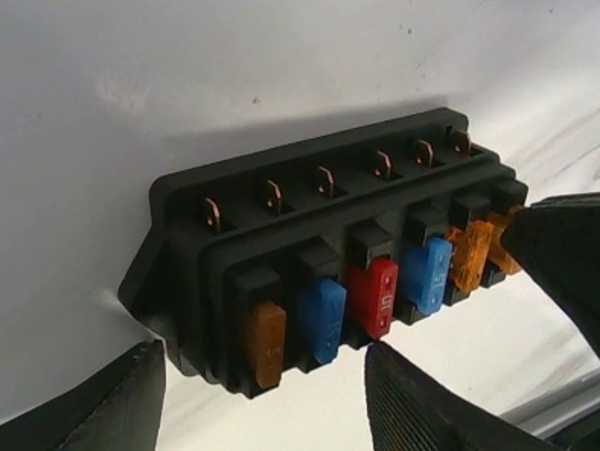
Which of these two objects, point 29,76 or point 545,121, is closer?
point 29,76

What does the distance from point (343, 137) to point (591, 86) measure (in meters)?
0.12

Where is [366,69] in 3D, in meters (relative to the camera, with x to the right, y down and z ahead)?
(0.016, -0.039, 0.155)

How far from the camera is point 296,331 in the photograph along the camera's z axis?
13.2 cm

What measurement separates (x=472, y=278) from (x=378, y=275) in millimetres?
37

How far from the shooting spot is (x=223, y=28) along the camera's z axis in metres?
0.13

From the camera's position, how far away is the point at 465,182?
156 millimetres

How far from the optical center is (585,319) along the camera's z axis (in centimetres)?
14.4

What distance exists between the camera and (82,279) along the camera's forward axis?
13.0cm

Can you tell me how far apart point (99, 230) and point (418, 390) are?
2.91 inches

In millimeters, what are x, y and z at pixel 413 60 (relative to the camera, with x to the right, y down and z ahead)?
(30, -43, 164)

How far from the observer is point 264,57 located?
0.14m

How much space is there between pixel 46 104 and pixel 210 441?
0.11 metres

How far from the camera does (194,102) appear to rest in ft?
0.42

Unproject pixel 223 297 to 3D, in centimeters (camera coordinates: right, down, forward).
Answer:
(-1.6, 1.5, 11.9)

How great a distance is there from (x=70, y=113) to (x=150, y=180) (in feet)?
0.07

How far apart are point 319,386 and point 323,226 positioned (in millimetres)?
86

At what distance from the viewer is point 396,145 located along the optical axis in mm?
160

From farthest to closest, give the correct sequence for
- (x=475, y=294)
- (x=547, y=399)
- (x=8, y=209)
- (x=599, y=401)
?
(x=599, y=401), (x=547, y=399), (x=475, y=294), (x=8, y=209)

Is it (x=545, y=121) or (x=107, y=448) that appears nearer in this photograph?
(x=107, y=448)

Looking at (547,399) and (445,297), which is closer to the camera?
(445,297)

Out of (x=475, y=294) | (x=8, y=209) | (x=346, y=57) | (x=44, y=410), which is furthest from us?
(x=475, y=294)

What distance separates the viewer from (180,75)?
125mm
